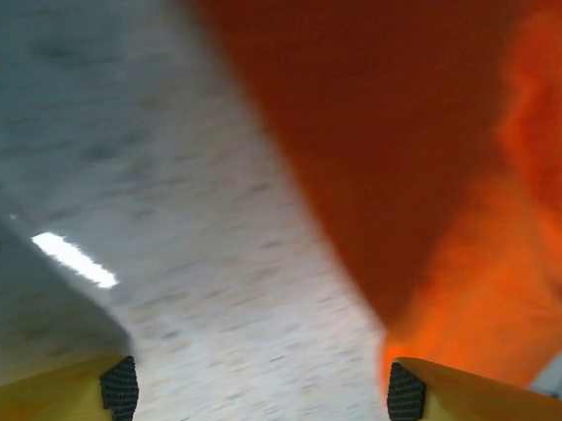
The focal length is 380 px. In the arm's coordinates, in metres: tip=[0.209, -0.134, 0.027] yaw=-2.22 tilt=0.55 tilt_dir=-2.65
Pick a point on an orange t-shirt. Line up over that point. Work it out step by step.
Orange t-shirt: at (416, 115)
Spot straight below the gripper: (226, 321)
Offset right in the image: about 0.054 m
Offset up in the image: about 0.048 m
Image right, in the arm's axes = (cos(yaw), sin(yaw)) = (cos(-2.22), sin(-2.22)) = (-0.605, -0.797)
Image up, in the arm's axes = (-sin(yaw), cos(yaw)) = (0.797, -0.605)
Move = offset right * image right + offset up * image up = 0.054 * (-0.605, -0.797) + 0.048 * (0.797, -0.605) = (0.006, -0.072) m
Target = tip + move = (0.209, -0.134) + (0.006, -0.072) = (0.215, -0.206) m
Distance to move = sqrt(0.006^2 + (-0.072)^2) = 0.072 m
Already lined up (within 0.02 m)? 0.072 >= 0.02, so no
